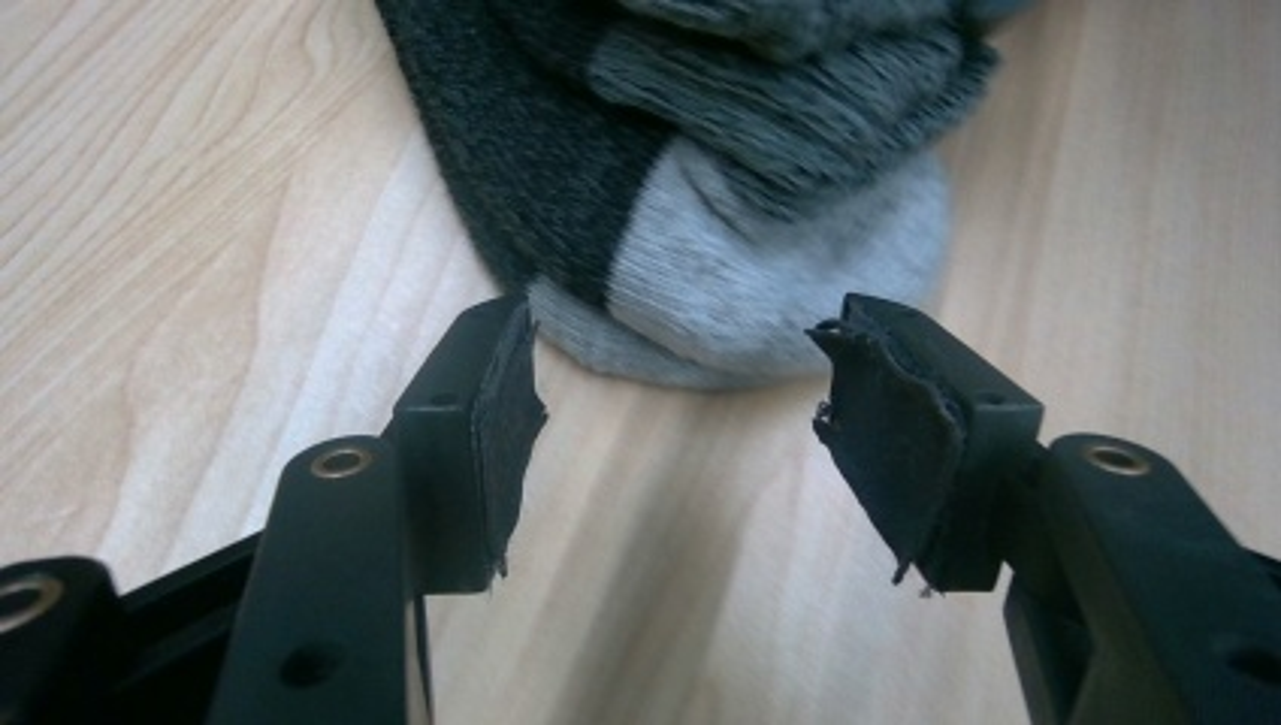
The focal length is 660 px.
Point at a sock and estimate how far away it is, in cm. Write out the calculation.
Location: (593, 200)
Edges: (577, 358), (661, 124)
Apparent size = √((661 − 577)² + (358 − 124)²) = 249 px
Actual size ≈ 5.0 cm
Distance = focal length × actual size / apparent size = 660 × 5.0 / 249 = 13.3 cm
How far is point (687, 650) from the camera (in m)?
0.12
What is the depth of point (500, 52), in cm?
15.2
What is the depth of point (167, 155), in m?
0.16
